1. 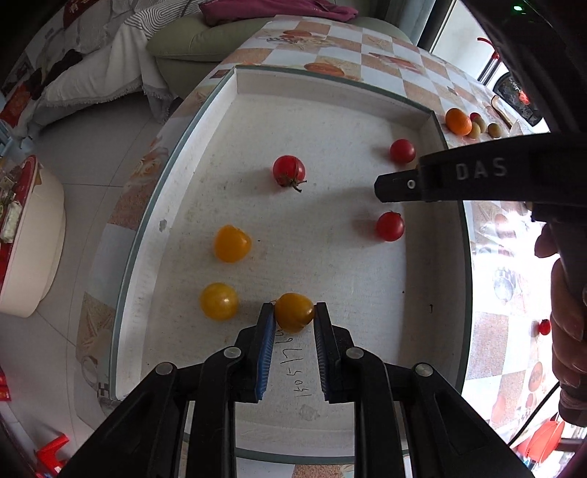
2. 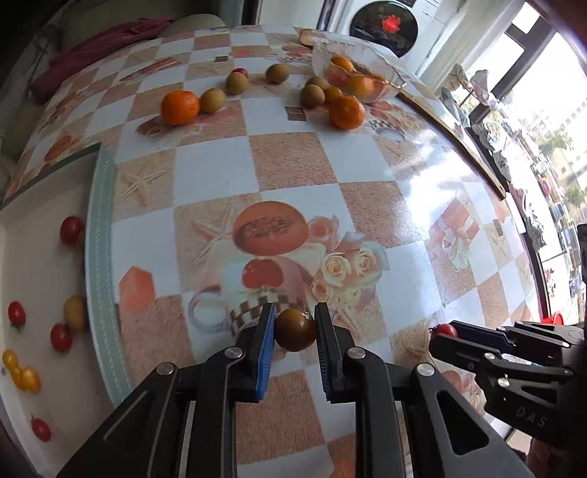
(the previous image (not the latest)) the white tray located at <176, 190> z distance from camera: 14.2 cm
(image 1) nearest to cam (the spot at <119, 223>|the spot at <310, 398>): the spot at <310, 398>
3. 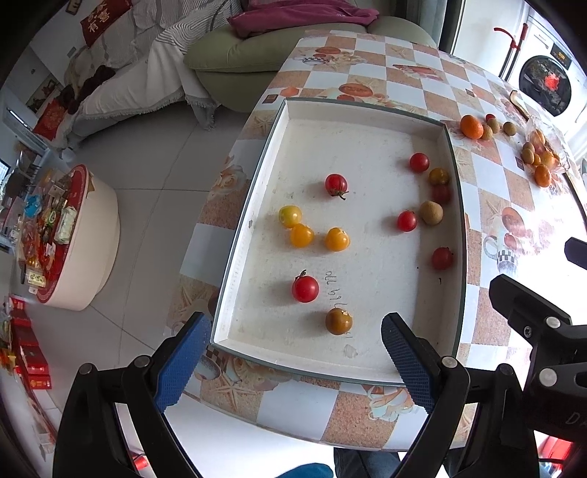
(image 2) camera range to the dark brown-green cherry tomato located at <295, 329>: 11.0 cm
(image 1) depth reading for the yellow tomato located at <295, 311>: 11.2 cm
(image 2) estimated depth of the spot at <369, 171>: 19.6 cm
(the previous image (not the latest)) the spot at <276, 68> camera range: 20.1 cm
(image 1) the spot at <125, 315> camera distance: 9.9 cm
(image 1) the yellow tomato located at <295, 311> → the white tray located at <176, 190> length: 11.6 cm
